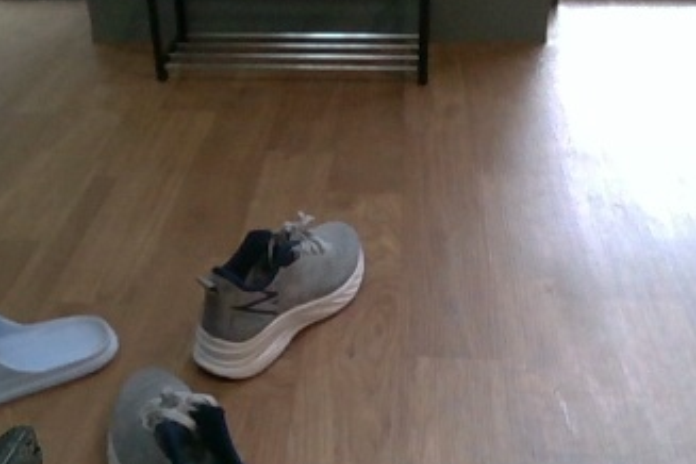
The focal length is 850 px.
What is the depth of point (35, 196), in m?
1.180
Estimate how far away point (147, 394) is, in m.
0.738
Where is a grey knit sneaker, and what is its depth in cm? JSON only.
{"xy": [292, 277], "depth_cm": 88.6}
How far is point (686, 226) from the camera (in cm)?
109.7
